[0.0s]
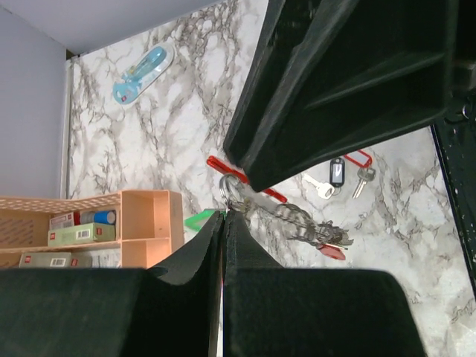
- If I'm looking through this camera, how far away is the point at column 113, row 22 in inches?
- 26.5in
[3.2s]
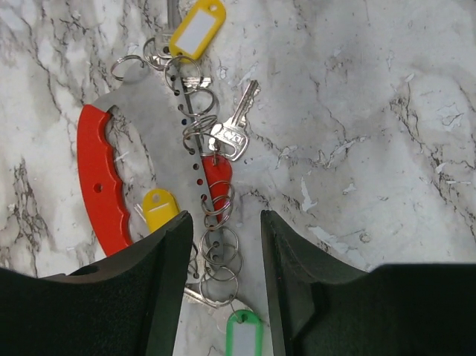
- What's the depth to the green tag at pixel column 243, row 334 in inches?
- 7.1in
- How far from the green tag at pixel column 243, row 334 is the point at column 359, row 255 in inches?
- 3.4in
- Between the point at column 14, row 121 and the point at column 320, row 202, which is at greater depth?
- The point at column 14, row 121
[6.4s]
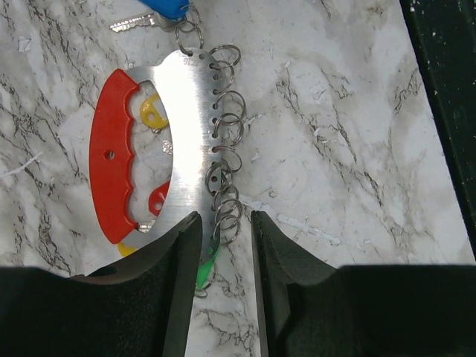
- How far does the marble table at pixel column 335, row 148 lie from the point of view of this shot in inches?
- 8.8in
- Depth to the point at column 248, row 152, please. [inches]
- 8.4in
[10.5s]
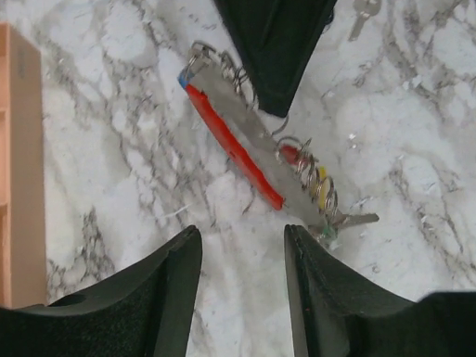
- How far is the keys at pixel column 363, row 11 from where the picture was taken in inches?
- 13.3in
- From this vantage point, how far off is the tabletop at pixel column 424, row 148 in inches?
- 11.9in
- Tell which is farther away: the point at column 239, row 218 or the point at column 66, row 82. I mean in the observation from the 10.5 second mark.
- The point at column 66, row 82
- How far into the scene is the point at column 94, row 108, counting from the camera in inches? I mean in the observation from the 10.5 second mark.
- 13.7in
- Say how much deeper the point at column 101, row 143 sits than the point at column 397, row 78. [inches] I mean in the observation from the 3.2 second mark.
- 1.1in
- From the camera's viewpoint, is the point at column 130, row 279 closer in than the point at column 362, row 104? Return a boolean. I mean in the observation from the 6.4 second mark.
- True
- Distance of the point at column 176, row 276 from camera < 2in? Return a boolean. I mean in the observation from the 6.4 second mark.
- False
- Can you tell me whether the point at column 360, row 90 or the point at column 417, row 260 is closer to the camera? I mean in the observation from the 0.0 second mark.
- The point at column 360, row 90
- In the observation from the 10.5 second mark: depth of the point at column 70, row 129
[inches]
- 13.6in
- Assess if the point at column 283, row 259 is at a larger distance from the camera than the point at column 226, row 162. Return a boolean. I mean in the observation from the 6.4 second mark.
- False
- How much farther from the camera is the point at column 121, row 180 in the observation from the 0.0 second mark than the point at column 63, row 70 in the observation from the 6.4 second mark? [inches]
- 15.8in
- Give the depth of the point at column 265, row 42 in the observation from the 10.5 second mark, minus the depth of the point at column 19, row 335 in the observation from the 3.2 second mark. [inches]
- 5.2in
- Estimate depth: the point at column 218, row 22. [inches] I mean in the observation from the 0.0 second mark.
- 23.1in
